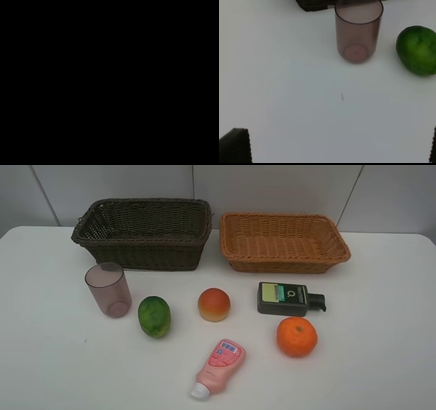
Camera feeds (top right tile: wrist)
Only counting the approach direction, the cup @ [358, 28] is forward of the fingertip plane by 9 inches.
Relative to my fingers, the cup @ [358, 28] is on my right.
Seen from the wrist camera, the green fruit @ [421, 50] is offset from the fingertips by 5 inches right.
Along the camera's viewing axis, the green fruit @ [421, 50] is 14 inches out.
